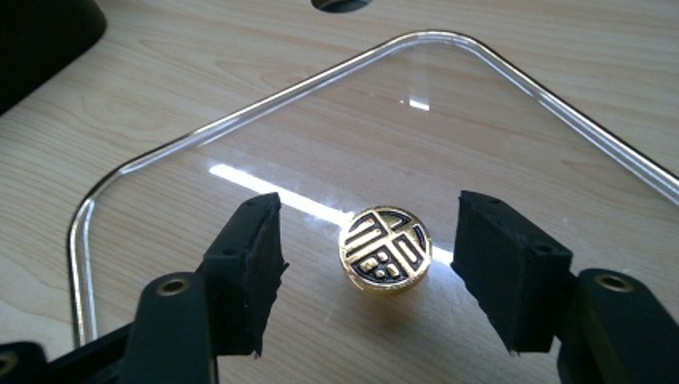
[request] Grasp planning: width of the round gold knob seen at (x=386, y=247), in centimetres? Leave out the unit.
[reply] 3.2
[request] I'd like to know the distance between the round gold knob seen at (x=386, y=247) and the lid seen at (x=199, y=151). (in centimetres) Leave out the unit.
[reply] 12.8
